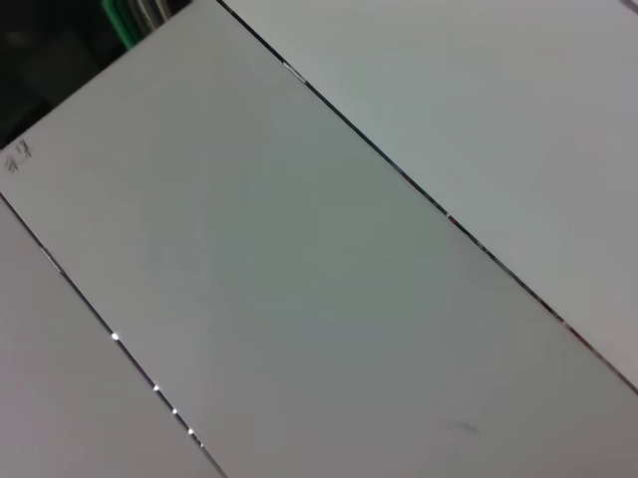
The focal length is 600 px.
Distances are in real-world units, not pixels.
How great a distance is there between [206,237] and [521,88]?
39.9 cm

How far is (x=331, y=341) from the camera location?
686 mm

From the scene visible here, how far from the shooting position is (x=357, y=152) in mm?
747

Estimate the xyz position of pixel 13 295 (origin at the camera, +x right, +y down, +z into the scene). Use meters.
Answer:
(-0.371, 0.065, 0.726)

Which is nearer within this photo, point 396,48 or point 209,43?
point 396,48

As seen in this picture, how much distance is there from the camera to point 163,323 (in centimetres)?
70.4

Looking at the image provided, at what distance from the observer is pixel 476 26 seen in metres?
0.509

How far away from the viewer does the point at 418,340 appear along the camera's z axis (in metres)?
0.680

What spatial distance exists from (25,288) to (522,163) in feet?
1.903

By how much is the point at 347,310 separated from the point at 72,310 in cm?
32.4

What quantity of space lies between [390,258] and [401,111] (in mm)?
170

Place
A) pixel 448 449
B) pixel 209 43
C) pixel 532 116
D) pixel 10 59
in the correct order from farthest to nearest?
pixel 10 59 > pixel 209 43 > pixel 448 449 > pixel 532 116

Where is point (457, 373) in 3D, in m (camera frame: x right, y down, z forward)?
(0.145, 0.147, 0.668)

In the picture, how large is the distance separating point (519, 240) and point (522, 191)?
71 millimetres

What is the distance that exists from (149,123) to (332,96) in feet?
0.787

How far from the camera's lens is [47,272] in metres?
0.731

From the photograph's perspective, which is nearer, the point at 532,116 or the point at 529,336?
the point at 532,116

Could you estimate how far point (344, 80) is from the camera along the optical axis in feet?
2.320

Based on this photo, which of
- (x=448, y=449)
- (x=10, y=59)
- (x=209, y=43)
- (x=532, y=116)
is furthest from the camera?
(x=10, y=59)

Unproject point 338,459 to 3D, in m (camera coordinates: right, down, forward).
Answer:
(0.014, 0.235, 0.650)

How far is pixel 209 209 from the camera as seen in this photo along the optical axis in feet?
2.433

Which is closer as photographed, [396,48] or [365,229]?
[396,48]

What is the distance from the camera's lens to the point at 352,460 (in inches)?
25.54
